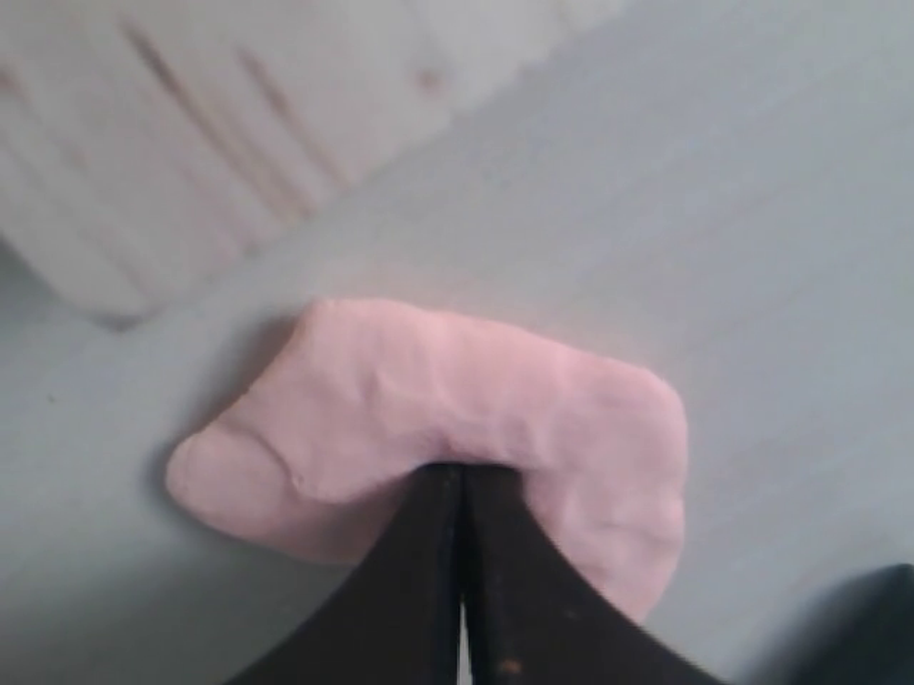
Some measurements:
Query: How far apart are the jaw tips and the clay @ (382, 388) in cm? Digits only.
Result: 3.5
